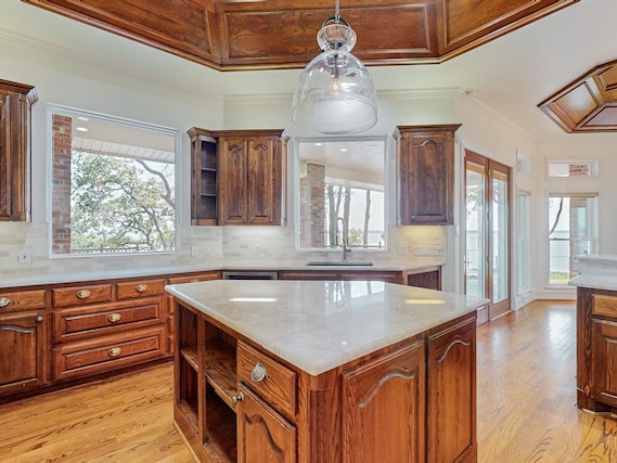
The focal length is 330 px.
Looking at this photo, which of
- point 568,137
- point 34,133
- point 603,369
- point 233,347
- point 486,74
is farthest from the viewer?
point 568,137

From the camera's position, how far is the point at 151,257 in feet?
11.8

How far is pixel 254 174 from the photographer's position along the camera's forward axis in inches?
150

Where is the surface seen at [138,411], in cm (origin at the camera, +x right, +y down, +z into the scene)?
(-121, 128, 235)

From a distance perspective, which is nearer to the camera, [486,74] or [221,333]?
[221,333]

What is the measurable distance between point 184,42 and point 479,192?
4.00m

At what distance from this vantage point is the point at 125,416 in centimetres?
228

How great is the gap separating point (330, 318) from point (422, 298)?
644 mm

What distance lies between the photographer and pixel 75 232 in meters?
3.17

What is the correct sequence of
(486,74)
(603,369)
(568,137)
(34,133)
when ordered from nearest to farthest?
(603,369), (34,133), (486,74), (568,137)

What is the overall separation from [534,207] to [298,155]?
4551 mm

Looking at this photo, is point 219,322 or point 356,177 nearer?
point 219,322

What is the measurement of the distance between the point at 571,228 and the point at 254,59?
20.1 feet

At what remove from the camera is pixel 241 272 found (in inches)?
141

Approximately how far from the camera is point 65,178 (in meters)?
3.13

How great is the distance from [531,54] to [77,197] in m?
4.53

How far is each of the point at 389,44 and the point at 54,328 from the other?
3762 mm

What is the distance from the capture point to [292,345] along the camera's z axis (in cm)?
104

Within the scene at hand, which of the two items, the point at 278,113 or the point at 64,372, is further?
the point at 278,113

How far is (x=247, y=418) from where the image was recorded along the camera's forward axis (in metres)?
1.25

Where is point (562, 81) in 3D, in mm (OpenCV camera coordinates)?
(2837, -1675, 3790)

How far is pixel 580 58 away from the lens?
3.27m

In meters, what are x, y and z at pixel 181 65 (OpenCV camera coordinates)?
(-1.27, -1.67, 3.32)
